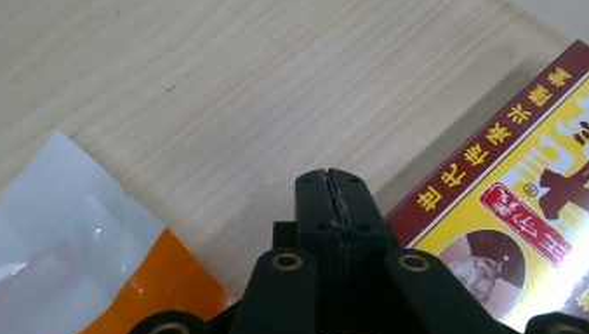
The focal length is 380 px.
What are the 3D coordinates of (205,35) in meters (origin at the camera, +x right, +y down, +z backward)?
(-0.040, -0.059, -0.171)

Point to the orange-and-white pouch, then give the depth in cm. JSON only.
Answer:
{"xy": [37, 282], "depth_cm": 12.8}

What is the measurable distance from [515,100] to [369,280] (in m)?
0.087

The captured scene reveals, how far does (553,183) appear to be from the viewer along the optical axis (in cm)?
11.4

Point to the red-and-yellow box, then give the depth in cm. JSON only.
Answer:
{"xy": [536, 221], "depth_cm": 11.0}

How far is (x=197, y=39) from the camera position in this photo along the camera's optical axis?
6.73 inches

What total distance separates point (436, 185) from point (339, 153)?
0.043 m

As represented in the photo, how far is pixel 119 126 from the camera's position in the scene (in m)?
0.156

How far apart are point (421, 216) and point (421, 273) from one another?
0.047 metres

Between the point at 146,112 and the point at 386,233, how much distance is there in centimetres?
11.9

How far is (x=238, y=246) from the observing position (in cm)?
13.5

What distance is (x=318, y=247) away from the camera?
0.079m

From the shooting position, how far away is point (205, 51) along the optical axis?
0.168 metres

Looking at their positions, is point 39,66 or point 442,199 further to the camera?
point 39,66

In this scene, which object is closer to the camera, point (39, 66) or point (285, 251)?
point (285, 251)

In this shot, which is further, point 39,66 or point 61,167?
point 39,66

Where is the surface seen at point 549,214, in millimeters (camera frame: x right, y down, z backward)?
(75, 14, -110)

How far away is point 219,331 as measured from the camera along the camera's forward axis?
0.061m

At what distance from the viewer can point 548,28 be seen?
0.539 feet
